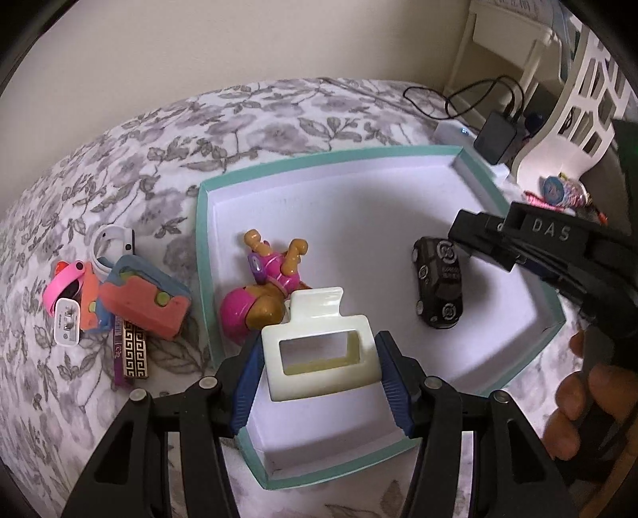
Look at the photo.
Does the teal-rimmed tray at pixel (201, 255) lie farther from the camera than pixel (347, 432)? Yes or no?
Yes.

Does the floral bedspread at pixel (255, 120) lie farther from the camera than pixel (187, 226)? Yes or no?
Yes.

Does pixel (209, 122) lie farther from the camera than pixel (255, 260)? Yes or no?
Yes.

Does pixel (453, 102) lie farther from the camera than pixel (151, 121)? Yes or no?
Yes.

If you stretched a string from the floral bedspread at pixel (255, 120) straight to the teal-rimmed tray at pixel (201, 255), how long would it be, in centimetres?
22

